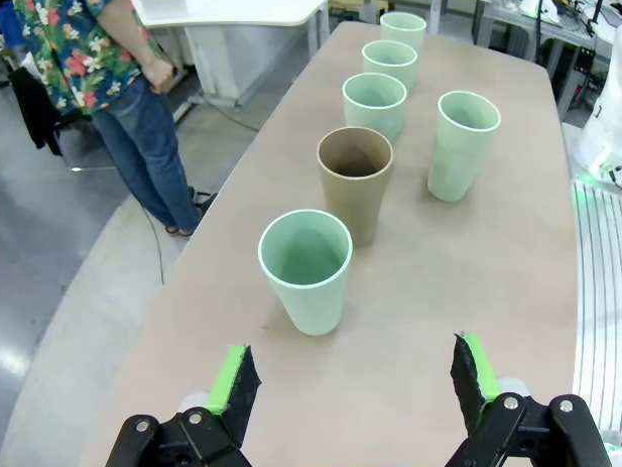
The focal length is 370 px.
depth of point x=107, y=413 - 403 mm
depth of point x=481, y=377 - 99 mm
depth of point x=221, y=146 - 2047 mm
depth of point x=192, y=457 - 88 mm
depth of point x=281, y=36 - 2502 mm
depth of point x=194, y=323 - 475 mm
